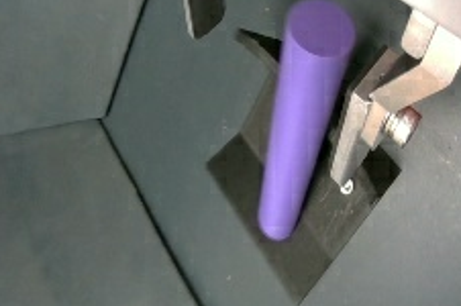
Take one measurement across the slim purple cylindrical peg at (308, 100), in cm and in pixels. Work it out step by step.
True size ≈ 14.7 cm
Edge pixels: (288, 235), (324, 1)
Size in pixels = √((324 - 288)² + (235 - 1)²) = 237 px
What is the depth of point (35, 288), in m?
0.358
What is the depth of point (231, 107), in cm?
31.3
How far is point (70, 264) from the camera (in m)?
0.366
